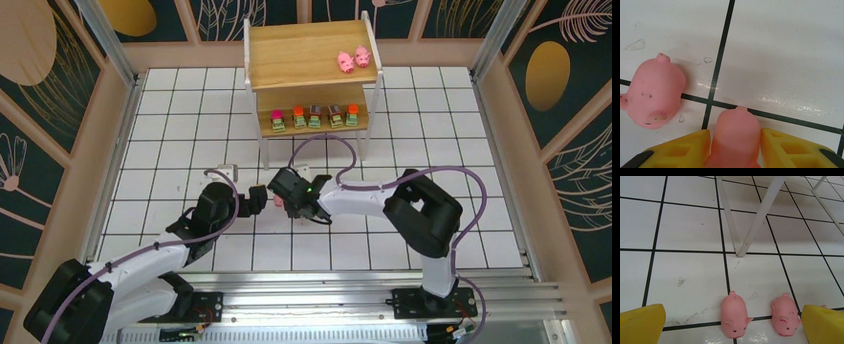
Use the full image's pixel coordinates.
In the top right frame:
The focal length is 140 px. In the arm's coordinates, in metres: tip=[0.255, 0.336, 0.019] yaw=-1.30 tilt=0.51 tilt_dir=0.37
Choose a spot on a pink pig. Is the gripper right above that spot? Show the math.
Pink pig: at (734, 131)
Going straight down, the gripper lands at: (734, 136)
Error right in the picture ~ 0.000 m
Error up in the picture ~ 0.007 m
Picture right, in the arm's axes = (cos(yaw), sin(yaw)) = (cos(-1.30), sin(-1.30)) = (0.267, -0.964)
Picture up, in the arm's axes = (-sin(yaw), cos(yaw)) = (0.964, 0.267)
Move = error right * picture right + error up * picture up = 0.000 * (0.267, -0.964) + 0.007 * (0.964, 0.267) = (0.007, 0.002) m
Target = tip + move = (0.255, 0.336) + (0.007, 0.002) = (0.262, 0.338) m
Length of the move = sqrt(0.007**2 + 0.002**2) = 0.007 m
Lined up (within 0.02 m)? 0.007 < 0.02, so yes
